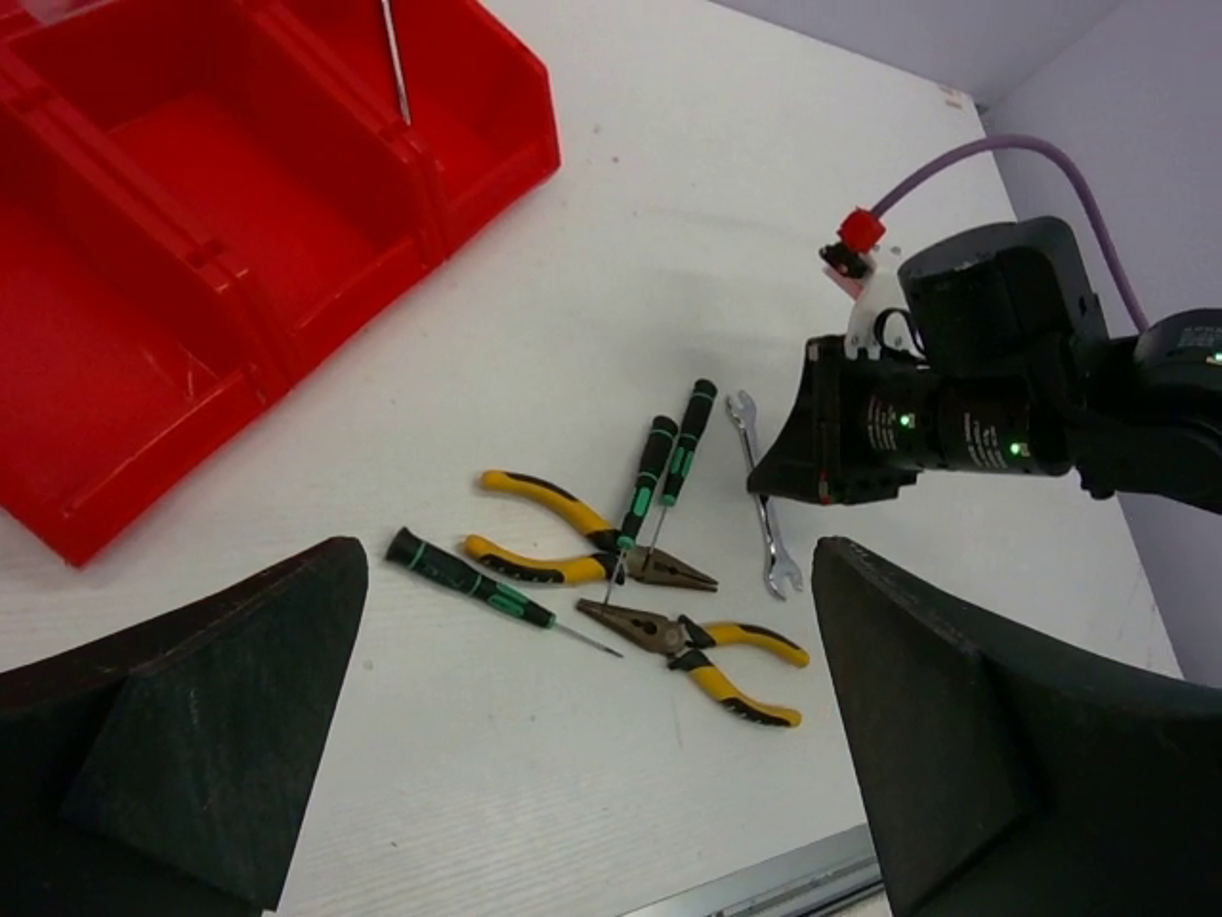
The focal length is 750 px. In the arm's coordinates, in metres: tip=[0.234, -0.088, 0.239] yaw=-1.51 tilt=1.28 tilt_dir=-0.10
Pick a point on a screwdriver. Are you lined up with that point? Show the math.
Screwdriver: pixel (409, 553)
Spot straight below the gripper: (357, 664)
Gap right in the image ~ 0.018 m
Gap up in the image ~ 0.055 m
Image right, in the arm's axes = (cos(yaw), sin(yaw)) = (cos(-1.51), sin(-1.51)) = (0.061, -0.998)
Image up, in the arm's axes = (-sin(yaw), cos(yaw)) = (0.998, 0.061)
Move = gap right * image right + gap up * image up = 0.018 * (0.061, -0.998) + 0.055 * (0.998, 0.061) = (0.056, -0.015) m
Goal = tip + move = (0.234, -0.088) + (0.056, -0.015) = (0.290, -0.103) m
Length of the move = sqrt(0.056**2 + (-0.015)**2) = 0.058 m
Lined up (within 0.02 m)? 0.058 >= 0.02, so no
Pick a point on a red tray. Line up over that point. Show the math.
Red tray: pixel (222, 195)
Spot straight below the gripper: (357, 664)
Gap right in the image ~ -0.100 m
Gap up in the image ~ 0.241 m
Image right, in the arm's axes = (cos(yaw), sin(yaw)) = (cos(-1.51), sin(-1.51)) = (0.061, -0.998)
Image up, in the arm's axes = (-sin(yaw), cos(yaw)) = (0.998, 0.061)
Move = gap right * image right + gap up * image up = -0.100 * (0.061, -0.998) + 0.241 * (0.998, 0.061) = (0.234, 0.115) m
Goal = tip + move = (0.234, -0.088) + (0.234, 0.115) = (0.468, 0.027) m
Length of the move = sqrt(0.234**2 + 0.115**2) = 0.261 m
Already lined up (within 0.02 m)? 0.261 >= 0.02, so no
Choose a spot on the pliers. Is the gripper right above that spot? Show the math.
Pliers: pixel (655, 568)
Spot straight below the gripper: (357, 664)
Gap right in the image ~ 0.168 m
Gap up in the image ~ 0.064 m
Image right, in the arm's axes = (cos(yaw), sin(yaw)) = (cos(-1.51), sin(-1.51)) = (0.061, -0.998)
Image up, in the arm's axes = (-sin(yaw), cos(yaw)) = (0.998, 0.061)
Move = gap right * image right + gap up * image up = 0.168 * (0.061, -0.998) + 0.064 * (0.998, 0.061) = (0.074, -0.164) m
Goal = tip + move = (0.234, -0.088) + (0.074, -0.164) = (0.308, -0.252) m
Length of the move = sqrt(0.074**2 + (-0.164)**2) = 0.180 m
Lined up (within 0.02 m)? 0.180 >= 0.02, so no
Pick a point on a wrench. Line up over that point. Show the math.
Wrench: pixel (778, 564)
Spot straight below the gripper: (357, 664)
Gap right in the image ~ 0.267 m
Gap up in the image ~ 0.078 m
Image right, in the arm's axes = (cos(yaw), sin(yaw)) = (cos(-1.51), sin(-1.51)) = (0.061, -0.998)
Image up, in the arm's axes = (-sin(yaw), cos(yaw)) = (0.998, 0.061)
Move = gap right * image right + gap up * image up = 0.267 * (0.061, -0.998) + 0.078 * (0.998, 0.061) = (0.094, -0.262) m
Goal = tip + move = (0.234, -0.088) + (0.094, -0.262) = (0.328, -0.350) m
Length of the move = sqrt(0.094**2 + (-0.262)**2) = 0.278 m
Already lined up (within 0.02 m)? 0.278 >= 0.02, so no
